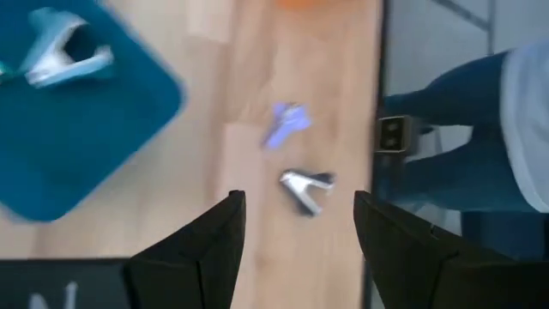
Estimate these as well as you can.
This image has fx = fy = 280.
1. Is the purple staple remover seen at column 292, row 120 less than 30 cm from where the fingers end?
yep
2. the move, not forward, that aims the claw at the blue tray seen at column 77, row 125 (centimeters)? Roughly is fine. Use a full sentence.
Lining up the fingers on the blue tray seen at column 77, row 125 means moving them 17 cm left and 0 cm up.
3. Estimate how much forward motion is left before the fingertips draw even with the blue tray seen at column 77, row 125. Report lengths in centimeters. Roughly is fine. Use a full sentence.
The approach depth from the fingertips to the blue tray seen at column 77, row 125 is about 12 cm.
